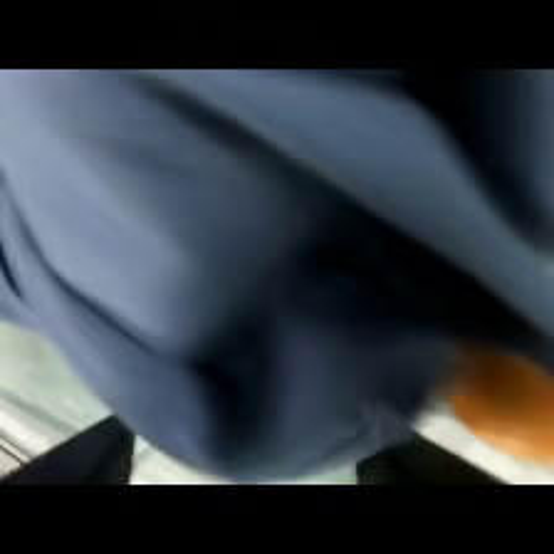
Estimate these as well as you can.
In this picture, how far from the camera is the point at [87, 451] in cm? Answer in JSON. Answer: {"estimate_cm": 15.0}
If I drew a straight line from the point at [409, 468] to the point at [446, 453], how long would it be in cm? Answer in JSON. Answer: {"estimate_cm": 1.1}
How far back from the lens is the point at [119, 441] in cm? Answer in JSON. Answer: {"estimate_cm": 16.7}
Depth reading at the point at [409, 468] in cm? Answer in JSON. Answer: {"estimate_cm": 14.6}
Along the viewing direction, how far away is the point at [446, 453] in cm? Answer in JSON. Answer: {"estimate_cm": 14.9}
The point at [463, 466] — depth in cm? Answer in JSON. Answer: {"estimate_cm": 14.1}
